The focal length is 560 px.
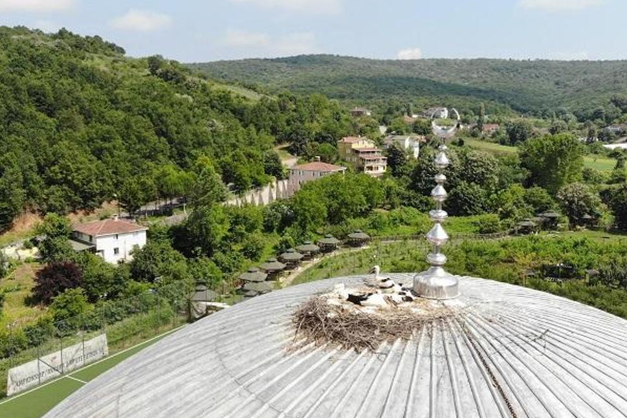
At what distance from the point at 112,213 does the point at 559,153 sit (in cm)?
5108

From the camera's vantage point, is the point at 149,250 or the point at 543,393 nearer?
the point at 543,393

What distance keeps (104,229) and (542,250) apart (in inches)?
1316

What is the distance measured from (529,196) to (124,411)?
188ft

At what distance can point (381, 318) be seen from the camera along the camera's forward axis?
7.47 meters

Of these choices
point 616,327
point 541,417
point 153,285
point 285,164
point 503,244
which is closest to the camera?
point 541,417

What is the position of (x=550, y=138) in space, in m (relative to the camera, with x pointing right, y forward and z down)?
(29.05, 67.89, -8.69)

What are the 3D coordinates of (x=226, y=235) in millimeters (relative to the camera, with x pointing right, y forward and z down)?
(-7219, 46101, 2164)

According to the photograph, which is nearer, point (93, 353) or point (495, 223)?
point (93, 353)

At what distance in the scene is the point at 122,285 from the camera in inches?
1431

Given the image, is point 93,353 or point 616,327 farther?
point 93,353

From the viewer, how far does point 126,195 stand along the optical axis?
55.3 meters

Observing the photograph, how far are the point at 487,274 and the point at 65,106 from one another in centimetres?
5315

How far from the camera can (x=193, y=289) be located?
33772mm

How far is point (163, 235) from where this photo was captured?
149 feet

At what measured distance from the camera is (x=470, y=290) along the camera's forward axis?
8920 mm

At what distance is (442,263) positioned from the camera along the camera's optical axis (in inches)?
330

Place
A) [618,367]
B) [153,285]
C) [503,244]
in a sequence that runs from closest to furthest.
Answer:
[618,367]
[153,285]
[503,244]

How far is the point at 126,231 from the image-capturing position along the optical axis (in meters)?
44.3

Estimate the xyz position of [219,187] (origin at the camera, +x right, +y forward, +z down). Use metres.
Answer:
(-9.52, 56.54, -2.20)

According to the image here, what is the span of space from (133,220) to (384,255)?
2580 cm

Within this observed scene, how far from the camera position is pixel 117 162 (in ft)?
197

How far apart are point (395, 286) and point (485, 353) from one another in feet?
6.53
